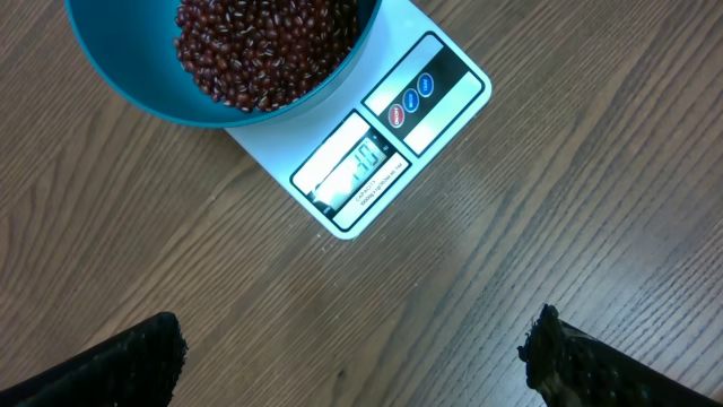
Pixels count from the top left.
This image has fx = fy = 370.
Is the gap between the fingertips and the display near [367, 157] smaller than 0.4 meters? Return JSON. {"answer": true}
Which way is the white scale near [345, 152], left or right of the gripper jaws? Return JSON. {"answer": "left"}
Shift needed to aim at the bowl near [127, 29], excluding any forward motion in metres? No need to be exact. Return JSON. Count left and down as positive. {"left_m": 0.14, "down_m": -0.07}
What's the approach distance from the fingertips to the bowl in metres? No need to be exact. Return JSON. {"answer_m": 0.17}
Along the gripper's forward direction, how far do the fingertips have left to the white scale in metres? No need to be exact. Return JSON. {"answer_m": 0.17}
